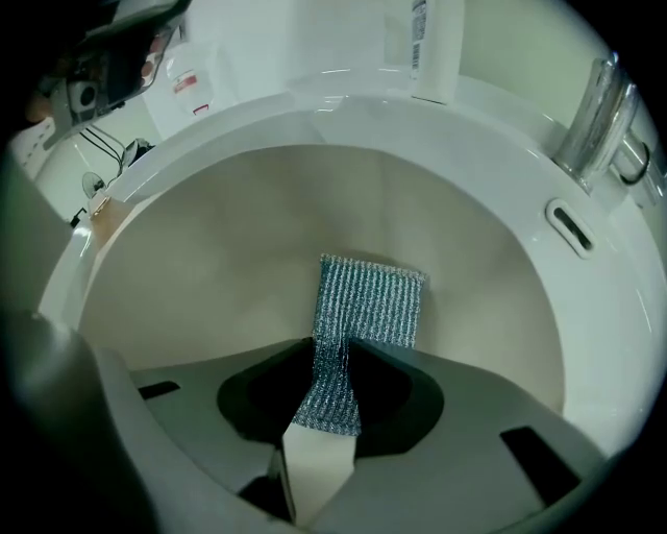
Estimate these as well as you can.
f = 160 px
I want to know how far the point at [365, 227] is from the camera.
13.9 centimetres
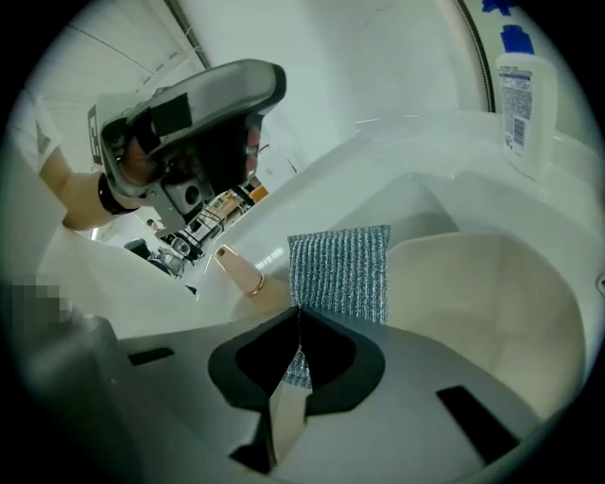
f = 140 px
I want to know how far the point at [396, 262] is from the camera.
12.7 centimetres
